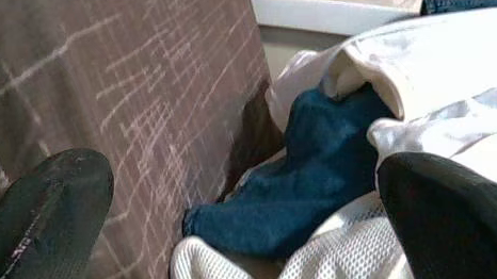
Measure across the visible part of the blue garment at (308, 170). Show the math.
Real size ≈ 13.9 cm
Edge pixels: (231, 252), (377, 98)
Size in pixels = sqrt((377 - 231)^2 + (252 - 98)^2) = 212 px
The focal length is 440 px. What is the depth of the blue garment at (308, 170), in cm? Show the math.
Distance from the camera = focal length * real size / size in pixels = 440 * 13.9 / 212 = 28.8 cm
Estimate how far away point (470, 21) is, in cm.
30.7
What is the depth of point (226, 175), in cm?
39.0
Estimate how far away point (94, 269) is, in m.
0.222
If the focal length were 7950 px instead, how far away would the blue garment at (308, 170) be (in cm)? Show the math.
Distance from the camera = focal length * real size / size in pixels = 7950 * 13.9 / 212 = 521.2 cm
